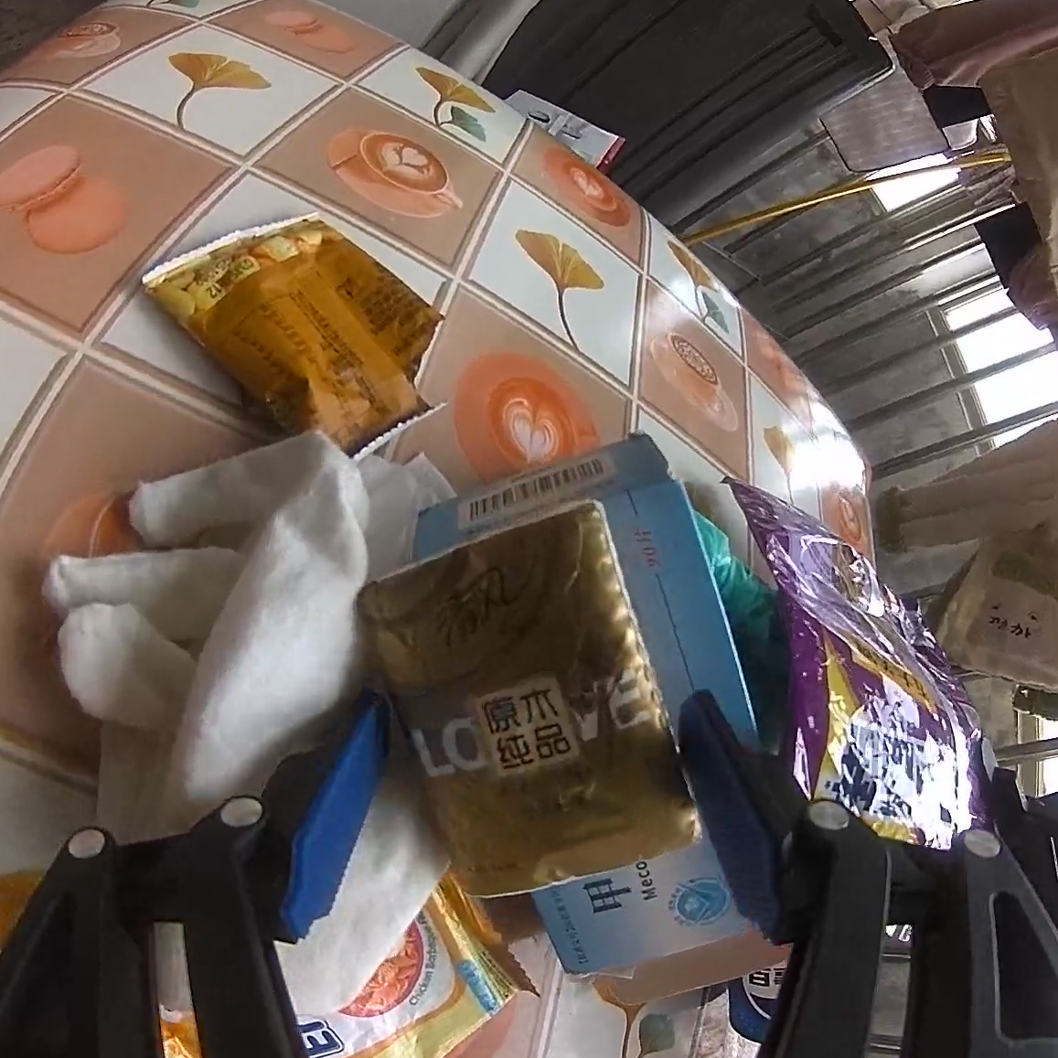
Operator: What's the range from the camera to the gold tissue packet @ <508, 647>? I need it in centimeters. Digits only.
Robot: 11
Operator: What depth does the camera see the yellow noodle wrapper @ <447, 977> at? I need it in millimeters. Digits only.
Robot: 123
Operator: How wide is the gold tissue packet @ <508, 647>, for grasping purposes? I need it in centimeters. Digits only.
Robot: 5
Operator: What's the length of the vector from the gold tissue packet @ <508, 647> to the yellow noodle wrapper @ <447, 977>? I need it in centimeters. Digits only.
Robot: 10
